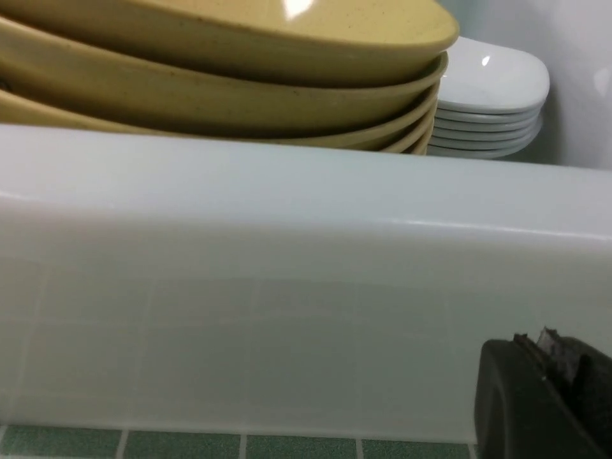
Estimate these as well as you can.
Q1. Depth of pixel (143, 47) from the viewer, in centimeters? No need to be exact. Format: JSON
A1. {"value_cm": 15}

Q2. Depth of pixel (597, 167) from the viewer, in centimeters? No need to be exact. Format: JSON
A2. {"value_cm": 35}

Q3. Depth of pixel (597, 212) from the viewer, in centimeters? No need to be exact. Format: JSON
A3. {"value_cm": 13}

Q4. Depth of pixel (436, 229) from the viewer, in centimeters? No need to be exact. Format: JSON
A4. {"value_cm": 12}

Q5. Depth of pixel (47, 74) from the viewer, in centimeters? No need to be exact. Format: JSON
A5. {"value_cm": 15}

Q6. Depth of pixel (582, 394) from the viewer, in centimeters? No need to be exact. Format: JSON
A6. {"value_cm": 10}

